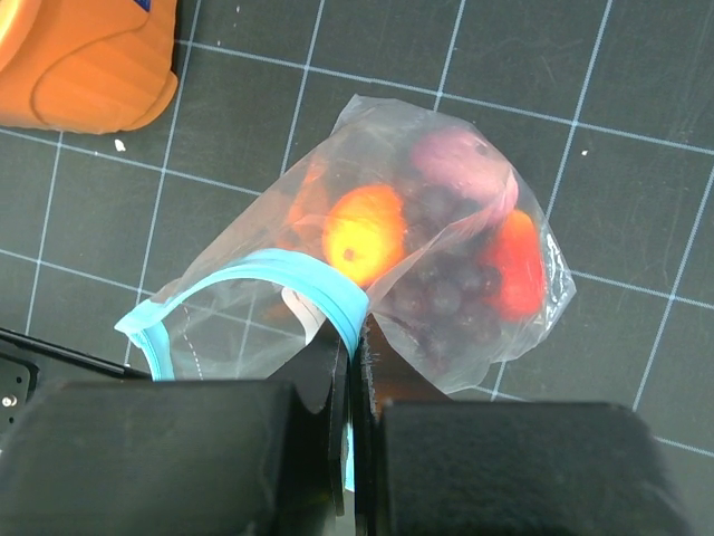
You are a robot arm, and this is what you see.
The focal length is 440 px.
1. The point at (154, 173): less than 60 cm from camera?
Yes.
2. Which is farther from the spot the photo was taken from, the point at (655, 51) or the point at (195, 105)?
The point at (195, 105).
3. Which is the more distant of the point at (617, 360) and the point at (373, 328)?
The point at (617, 360).
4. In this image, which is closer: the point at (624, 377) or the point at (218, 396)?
The point at (218, 396).
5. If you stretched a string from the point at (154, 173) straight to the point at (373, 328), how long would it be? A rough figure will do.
33 cm.
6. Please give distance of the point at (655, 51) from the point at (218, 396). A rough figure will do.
40 cm.
